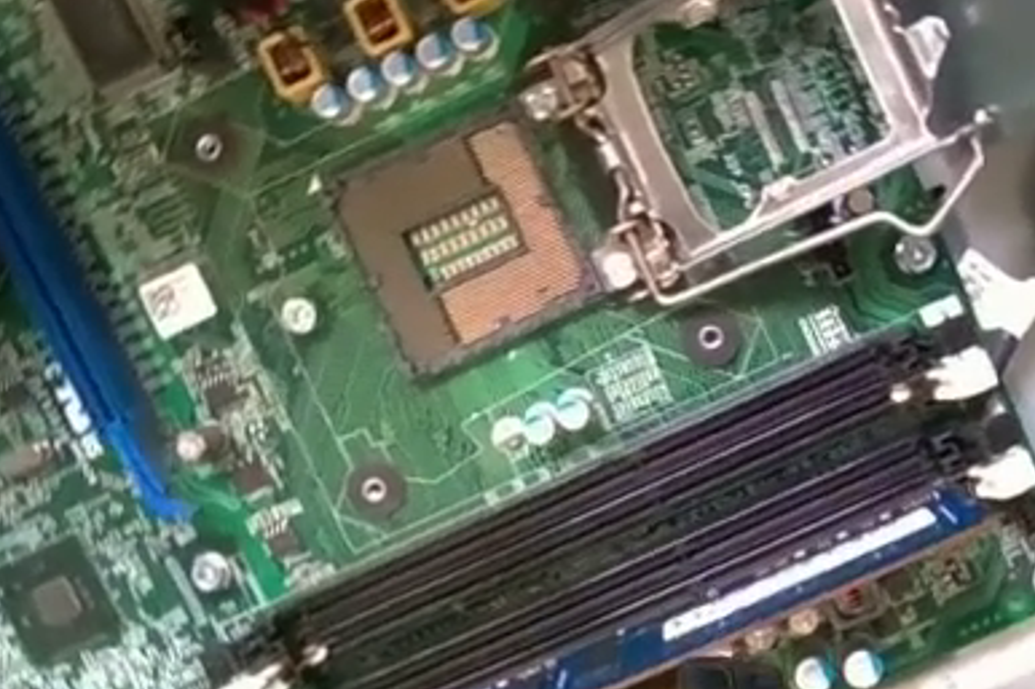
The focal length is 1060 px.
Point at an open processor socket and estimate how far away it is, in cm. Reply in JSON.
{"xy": [465, 247], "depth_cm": 20.8}
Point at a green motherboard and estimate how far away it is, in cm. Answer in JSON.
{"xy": [465, 390], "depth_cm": 21.2}
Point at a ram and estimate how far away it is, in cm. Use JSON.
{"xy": [655, 634], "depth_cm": 19.7}
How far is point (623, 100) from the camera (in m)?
0.20
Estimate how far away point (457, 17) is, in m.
0.20
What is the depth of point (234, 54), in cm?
20.4
